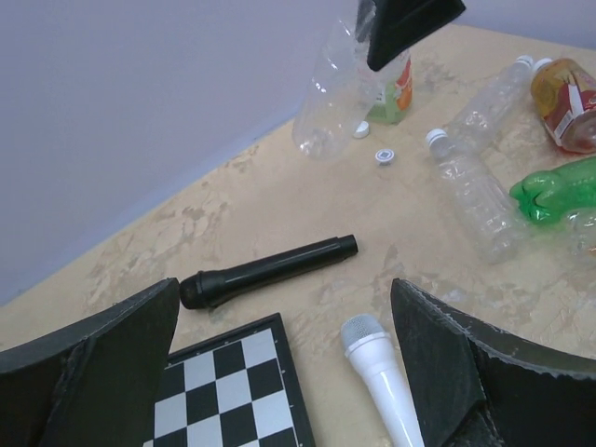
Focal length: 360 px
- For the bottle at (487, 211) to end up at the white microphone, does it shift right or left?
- left
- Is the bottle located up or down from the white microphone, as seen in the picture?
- up
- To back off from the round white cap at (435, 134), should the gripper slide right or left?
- left
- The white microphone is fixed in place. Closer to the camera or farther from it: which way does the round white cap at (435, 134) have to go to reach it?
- closer
